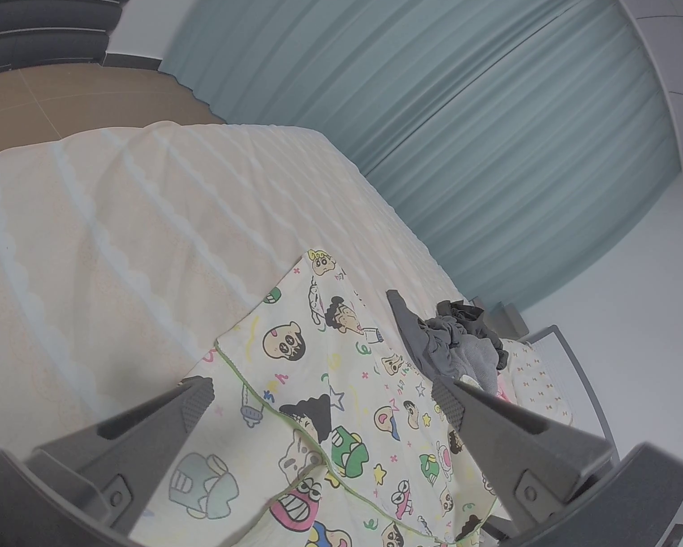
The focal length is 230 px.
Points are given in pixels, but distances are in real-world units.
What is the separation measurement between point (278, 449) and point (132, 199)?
0.258 metres

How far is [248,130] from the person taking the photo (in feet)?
1.474

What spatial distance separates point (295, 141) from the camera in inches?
25.14

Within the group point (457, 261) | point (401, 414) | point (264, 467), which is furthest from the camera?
point (457, 261)

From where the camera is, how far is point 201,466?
0.105 m

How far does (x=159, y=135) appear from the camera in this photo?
0.762 feet

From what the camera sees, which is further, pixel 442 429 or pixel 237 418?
pixel 442 429

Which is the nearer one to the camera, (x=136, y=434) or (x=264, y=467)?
(x=136, y=434)

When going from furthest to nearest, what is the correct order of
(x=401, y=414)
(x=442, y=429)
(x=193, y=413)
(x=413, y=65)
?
1. (x=413, y=65)
2. (x=442, y=429)
3. (x=401, y=414)
4. (x=193, y=413)

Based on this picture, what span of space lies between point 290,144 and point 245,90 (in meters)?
1.031

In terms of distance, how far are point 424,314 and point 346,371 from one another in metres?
0.378

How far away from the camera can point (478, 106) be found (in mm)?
998

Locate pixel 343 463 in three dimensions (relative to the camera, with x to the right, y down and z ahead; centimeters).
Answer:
(0.5, 17.0, 17.4)

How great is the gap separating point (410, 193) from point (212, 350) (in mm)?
1401

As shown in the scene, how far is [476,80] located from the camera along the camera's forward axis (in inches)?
36.13

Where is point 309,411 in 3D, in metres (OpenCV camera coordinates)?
(-0.025, 0.119, 0.182)

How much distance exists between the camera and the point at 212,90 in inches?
44.31

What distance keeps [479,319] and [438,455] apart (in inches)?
17.12

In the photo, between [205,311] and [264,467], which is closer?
[264,467]

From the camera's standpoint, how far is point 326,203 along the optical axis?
505 millimetres

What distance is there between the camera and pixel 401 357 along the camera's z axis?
35.2 cm

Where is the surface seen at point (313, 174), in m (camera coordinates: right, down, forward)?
(-0.070, -0.254, 0.564)

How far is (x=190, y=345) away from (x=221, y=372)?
0.105ft
